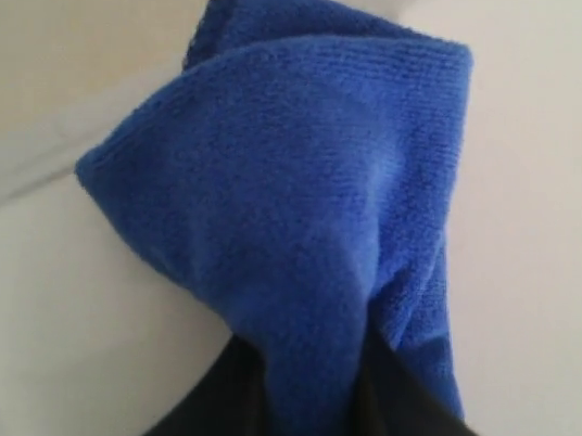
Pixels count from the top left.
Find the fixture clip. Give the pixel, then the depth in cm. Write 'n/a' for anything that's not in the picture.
n/a
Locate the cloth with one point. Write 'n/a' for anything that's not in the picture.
(312, 205)
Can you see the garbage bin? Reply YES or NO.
NO
